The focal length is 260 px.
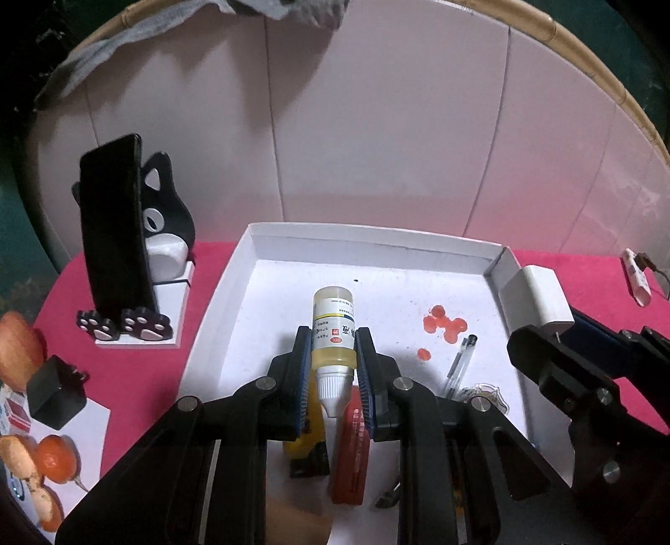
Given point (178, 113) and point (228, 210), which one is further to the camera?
point (228, 210)

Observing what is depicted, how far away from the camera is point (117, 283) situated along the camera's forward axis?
0.16 meters

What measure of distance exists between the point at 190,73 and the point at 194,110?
0.114ft

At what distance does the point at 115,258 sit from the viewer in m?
0.15

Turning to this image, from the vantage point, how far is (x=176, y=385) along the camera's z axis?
0.511 ft

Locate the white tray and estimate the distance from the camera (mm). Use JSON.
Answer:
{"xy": [369, 243], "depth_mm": 227}

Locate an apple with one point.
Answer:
(17, 348)

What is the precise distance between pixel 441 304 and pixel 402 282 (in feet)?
0.14

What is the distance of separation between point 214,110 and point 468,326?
28.1 cm

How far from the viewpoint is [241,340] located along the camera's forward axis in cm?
18.7

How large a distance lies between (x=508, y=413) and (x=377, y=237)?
0.18m

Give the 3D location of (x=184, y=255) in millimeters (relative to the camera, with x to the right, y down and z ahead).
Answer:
(-136, -17, 212)

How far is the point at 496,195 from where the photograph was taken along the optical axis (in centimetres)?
22.1

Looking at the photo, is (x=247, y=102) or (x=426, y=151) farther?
(x=426, y=151)

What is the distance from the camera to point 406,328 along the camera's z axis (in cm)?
19.7

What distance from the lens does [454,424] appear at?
0.06m

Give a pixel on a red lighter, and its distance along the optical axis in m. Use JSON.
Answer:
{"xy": [352, 453], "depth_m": 0.124}

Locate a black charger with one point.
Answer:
(55, 394)

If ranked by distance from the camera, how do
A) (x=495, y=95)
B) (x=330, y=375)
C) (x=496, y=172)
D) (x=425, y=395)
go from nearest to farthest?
(x=425, y=395), (x=330, y=375), (x=495, y=95), (x=496, y=172)

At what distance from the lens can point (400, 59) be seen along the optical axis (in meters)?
0.14

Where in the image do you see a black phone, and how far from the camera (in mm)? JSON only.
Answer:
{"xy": [113, 227], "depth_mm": 148}

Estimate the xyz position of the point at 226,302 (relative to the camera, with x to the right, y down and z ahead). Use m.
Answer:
(-0.078, 0.021, 0.182)

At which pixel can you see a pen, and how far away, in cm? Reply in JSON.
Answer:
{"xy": [461, 365], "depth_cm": 17.3}
